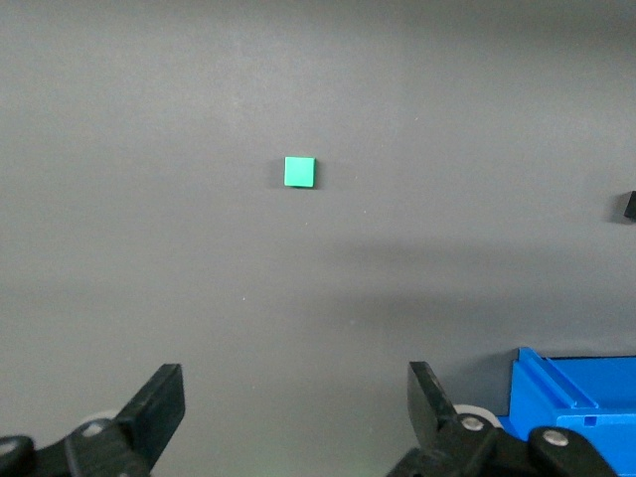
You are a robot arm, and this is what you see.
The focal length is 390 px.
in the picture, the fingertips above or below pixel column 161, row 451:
above
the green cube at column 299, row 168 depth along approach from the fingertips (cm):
32.8
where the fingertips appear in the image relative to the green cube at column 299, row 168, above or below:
below
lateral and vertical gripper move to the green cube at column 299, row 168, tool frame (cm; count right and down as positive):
-1.7, -12.6
